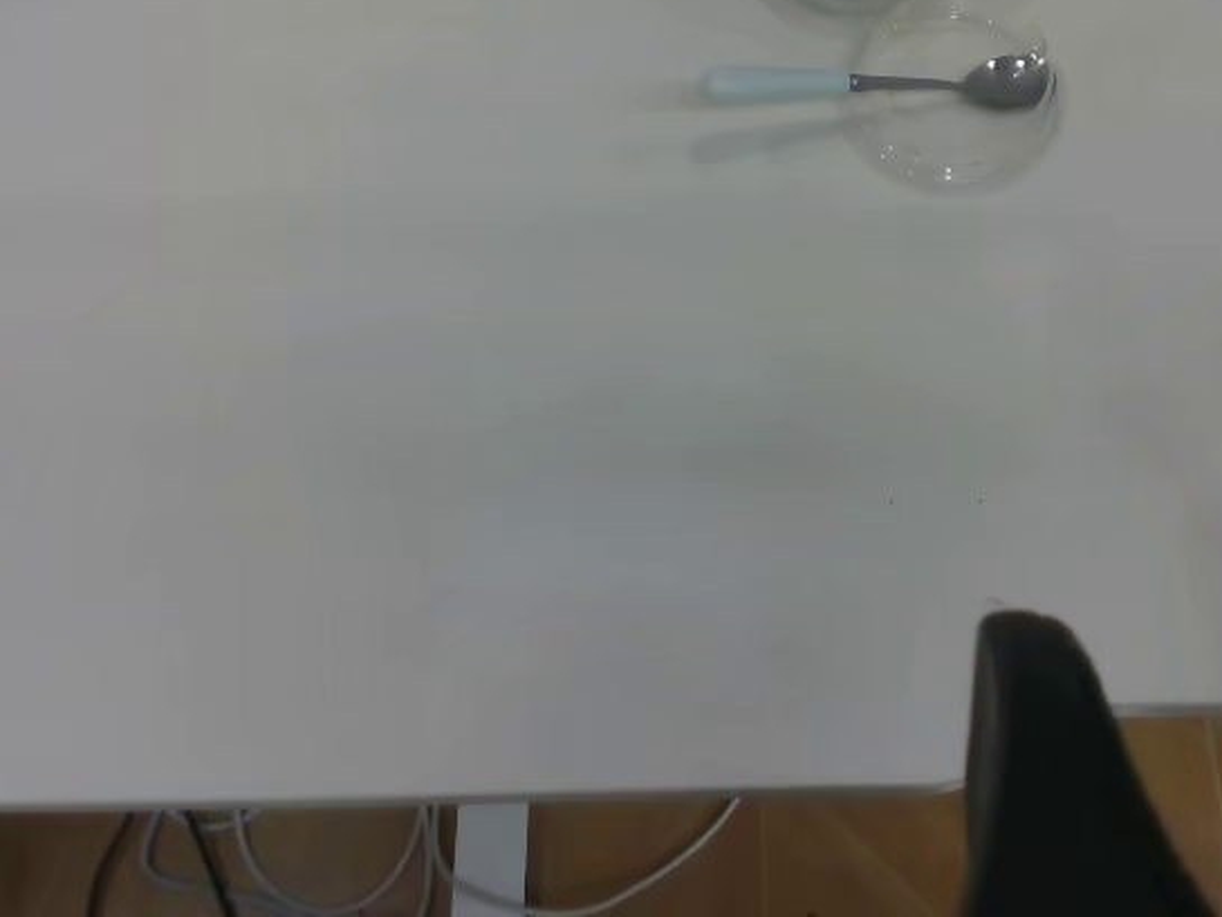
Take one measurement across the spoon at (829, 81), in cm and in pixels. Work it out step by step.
Actual size ≈ 14.1 cm
Endpoints: (700, 81), (1048, 81)
Apparent size = 1048 − 700 = 348 px
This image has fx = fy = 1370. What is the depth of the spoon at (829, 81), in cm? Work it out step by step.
Depth = focal length × actual size ÷ apparent size = 1370 × 14.1 ÷ 348 = 55.5 cm
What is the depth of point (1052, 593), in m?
0.480
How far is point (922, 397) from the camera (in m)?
0.510
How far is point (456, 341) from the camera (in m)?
0.522
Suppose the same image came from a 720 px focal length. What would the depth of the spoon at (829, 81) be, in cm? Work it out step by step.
Depth = focal length × actual size ÷ apparent size = 720 × 14.1 ÷ 348 = 29.2 cm
